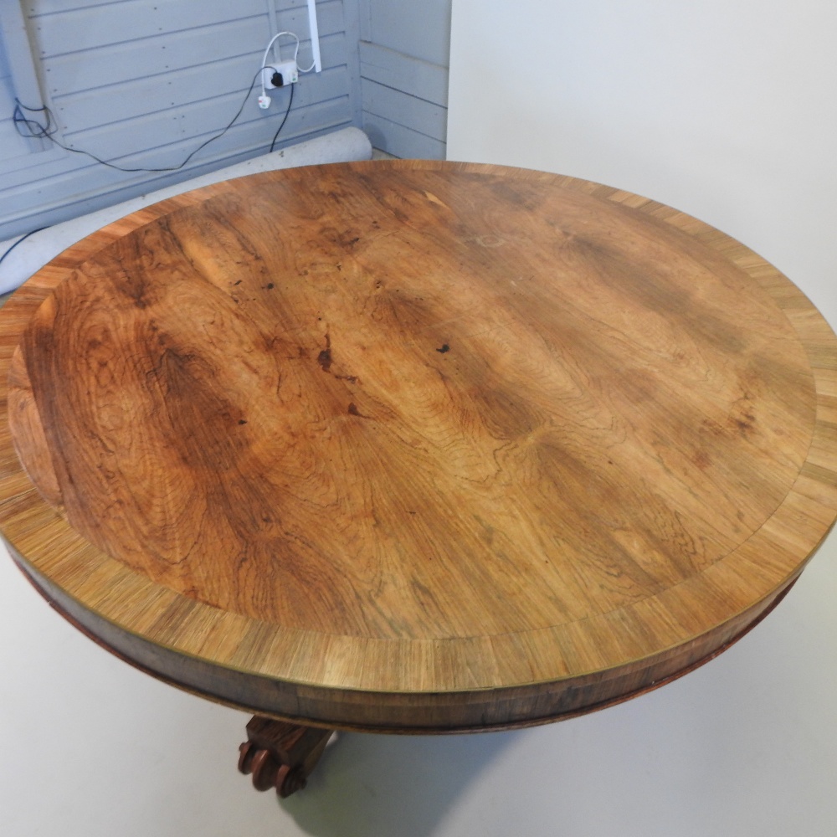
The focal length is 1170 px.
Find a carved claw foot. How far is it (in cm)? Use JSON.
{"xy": [280, 754], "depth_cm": 212.3}
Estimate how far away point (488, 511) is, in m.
1.828
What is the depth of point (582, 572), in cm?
176.1
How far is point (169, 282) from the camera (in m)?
2.238
